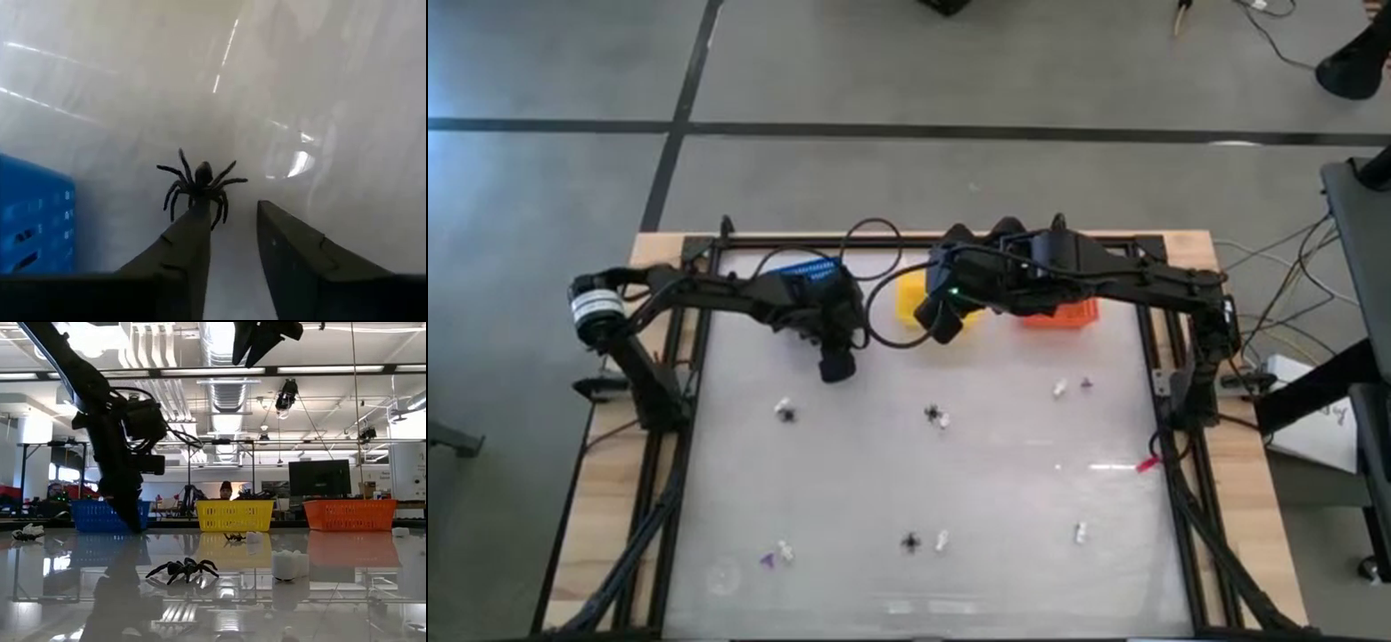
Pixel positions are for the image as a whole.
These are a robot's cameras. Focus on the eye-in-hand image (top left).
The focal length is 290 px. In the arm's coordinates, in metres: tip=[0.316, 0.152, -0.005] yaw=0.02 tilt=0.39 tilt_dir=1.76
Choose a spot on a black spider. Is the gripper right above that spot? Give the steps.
Black spider: pixel (199, 181)
Where the gripper would land: (235, 212)
Offset right in the image ≈ -0.013 m
Offset up in the image ≈ 0.012 m
Image right, in the arm's axes = (cos(yaw), sin(yaw)) = (cos(0.02), sin(0.02)) = (1.000, 0.020)
Image up, in the arm's axes = (-sin(yaw), cos(yaw)) = (-0.020, 1.000)
Move = offset right × image right + offset up × image up = -0.013 × (1.000, 0.020) + 0.012 × (-0.020, 1.000) = (-0.013, 0.012) m
Goal = tip + move = (0.316, 0.152) + (-0.013, 0.012) = (0.303, 0.164) m
Distance to move = √((-0.013)² + 0.012²) = 0.018 m
Lined up (within 0.02 m)? 0.018 < 0.02, so yes
